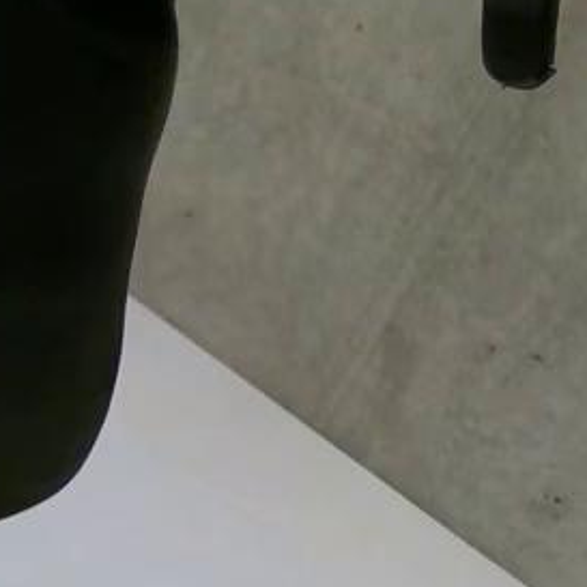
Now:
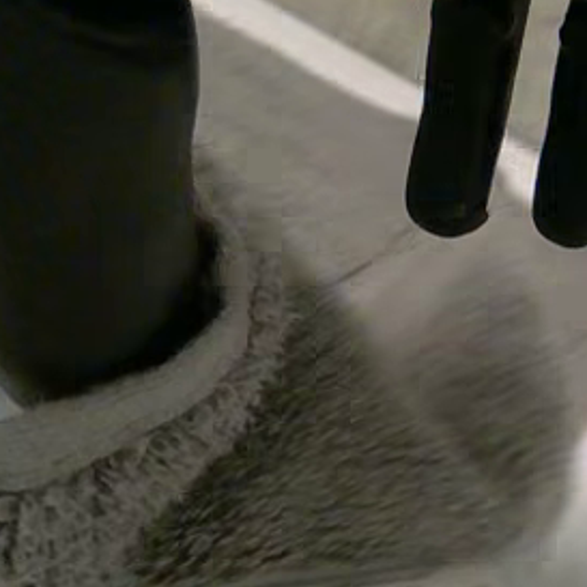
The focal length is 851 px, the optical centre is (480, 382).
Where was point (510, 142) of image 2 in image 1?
[454, 541]
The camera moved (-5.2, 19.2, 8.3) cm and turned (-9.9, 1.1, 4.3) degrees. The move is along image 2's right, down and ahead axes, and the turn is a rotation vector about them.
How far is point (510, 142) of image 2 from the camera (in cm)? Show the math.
Same point in image 1: (454, 541)
Lens distortion: small
Without the rotation = (454, 541) rotated by (9.9, -1.1, -4.3) degrees = (445, 394)
Parallax in y = 394 - 142 = 252 px
Pixels from centre = 394 - 382 = 12 px
Depth = (focal length * move down - pixels from centre * move ahead) / parallax = (851 * 19.2 - 12 * 8.3) / 252 = (16339.2 - 99.6) / 252 = 16239.6 / 252 = 64.4 cm
